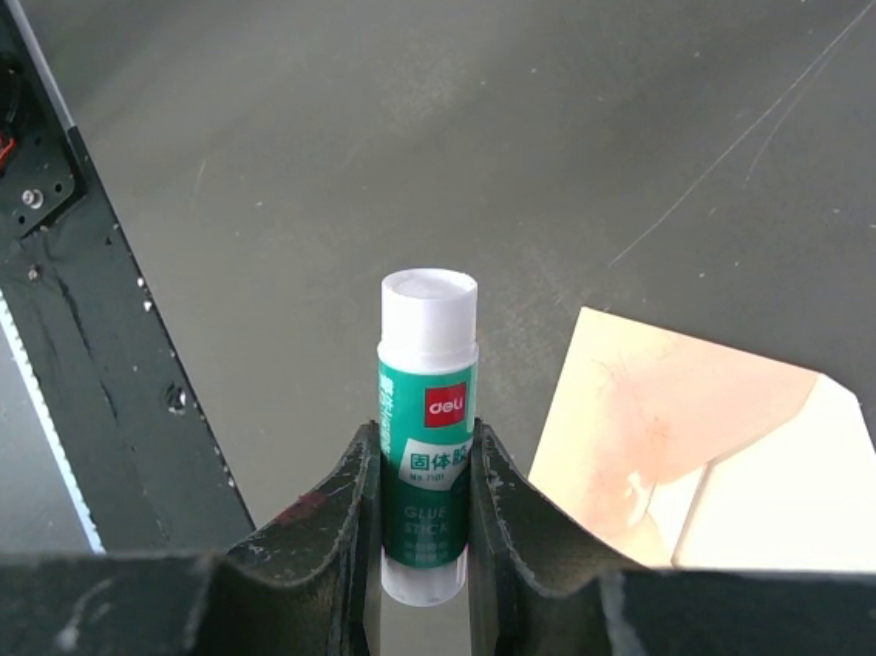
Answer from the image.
Could you tell me the width of the glue stick at pixel column 428, row 351? [cm] No need to be exact. Digits only. 2
